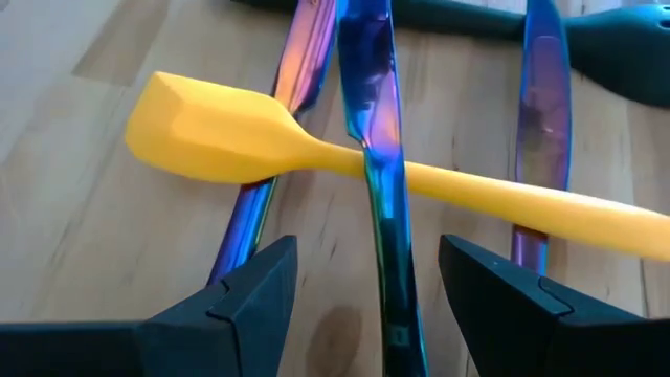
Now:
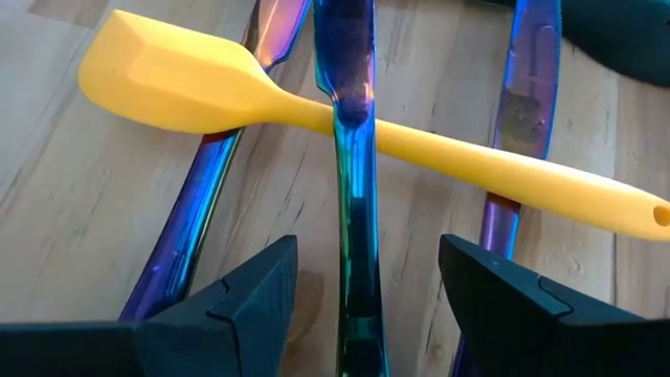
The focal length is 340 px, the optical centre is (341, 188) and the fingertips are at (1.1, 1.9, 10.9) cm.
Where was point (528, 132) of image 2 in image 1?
[547, 163]
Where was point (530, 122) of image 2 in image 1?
[548, 151]
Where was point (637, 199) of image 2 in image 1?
[652, 221]
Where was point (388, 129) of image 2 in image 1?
[416, 168]
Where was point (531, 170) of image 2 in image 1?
[550, 199]
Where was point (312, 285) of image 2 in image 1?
[351, 318]
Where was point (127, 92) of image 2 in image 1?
[169, 147]
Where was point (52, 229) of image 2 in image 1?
[103, 273]
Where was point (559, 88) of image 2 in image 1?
[572, 117]
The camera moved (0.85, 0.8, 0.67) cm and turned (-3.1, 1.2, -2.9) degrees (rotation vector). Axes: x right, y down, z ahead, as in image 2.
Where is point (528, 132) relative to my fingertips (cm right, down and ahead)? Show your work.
In image 1: (547, 163)
Lens distortion: small
Corrected for the turn = (547, 163) rotated by (3.1, -1.2, 2.9) degrees = (540, 155)
Parallax in y = 155 - 132 = 23 px
Pixels from centre = 155 - 188 = -33 px
Depth = (focal length * move down - pixels from centre * move ahead) / parallax = (340 * 0.8 - (-33) * 0.67) / 23 = (272 - (-22.11)) / 23 = 294.11 / 23 = 12.8 cm
Right of the camera = (x - centre x) * depth / focal length = (528 - 341) * 12.8 / 340 = 7.0 cm
Down from the camera = (y - centre y) * depth / focal length = (132 - 188) * 12.8 / 340 = -2.1 cm
Offset = (right, down, depth) - fingertips = (7.0, -2.1, 12.8) - (1.1, 1.9, 10.9) = (5.9, -4.0, 1.9) cm
If I closed now, would that point be between the fingertips? no
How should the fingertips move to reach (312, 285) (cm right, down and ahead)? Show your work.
In image 1: (351, 318)
Lens distortion: small
Corrected for the turn = (351, 318) rotated by (3.1, -1.2, 2.9) degrees = (338, 297)
Parallax in x = 338 - 312 = 26 px
Pixels from centre = 338 - 341 = -3 px
Depth = (focal length * move right - pixels from centre * move ahead) / parallax = (340 * 0.85 - (-3) * 0.67) / 26 = (289 - (-2.01)) / 26 = 291.01 / 26 = 11.2 cm
Right of the camera = (x - centre x) * depth / focal length = (312 - 341) * 11.2 / 340 = -1.0 cm
Down from the camera = (y - centre y) * depth / focal length = (285 - 188) * 11.2 / 340 = 3.2 cm
Offset = (right, down, depth) - fingertips = (-1.0, 3.2, 11.2) - (1.1, 1.9, 10.9) = (-2.1, 1.3, 0.3) cm
If I closed now, would that point be between the fingertips? maybe
